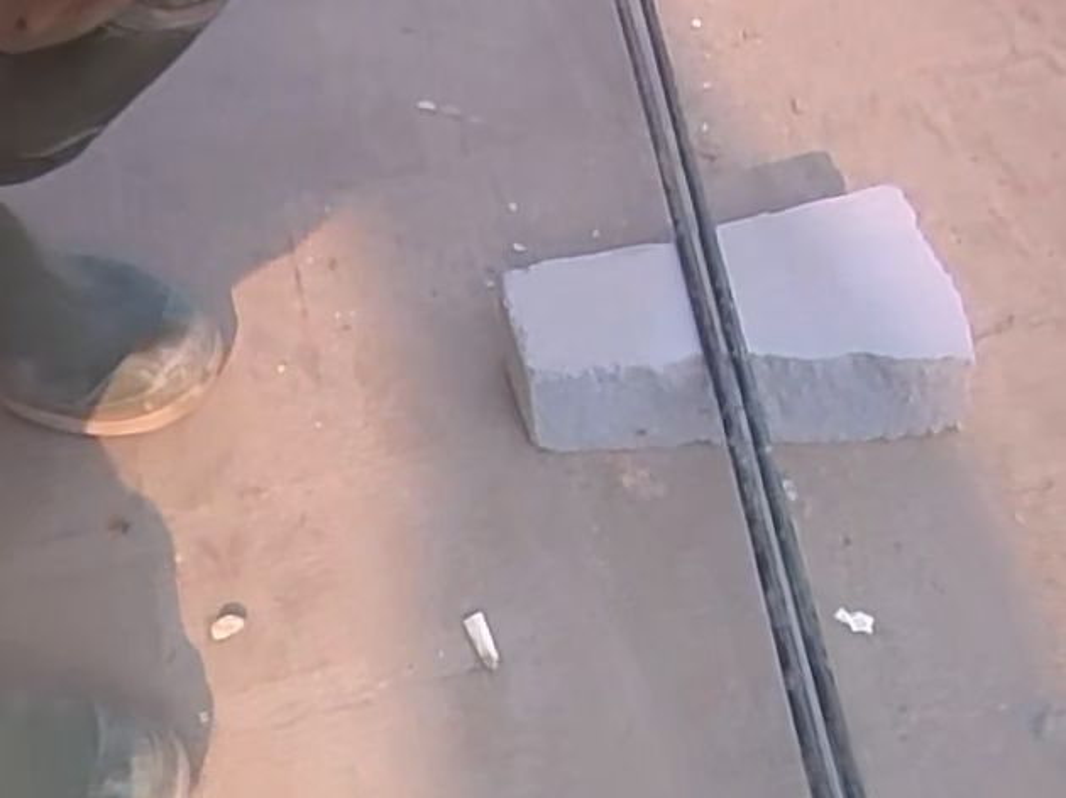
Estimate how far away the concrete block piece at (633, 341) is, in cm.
60.7
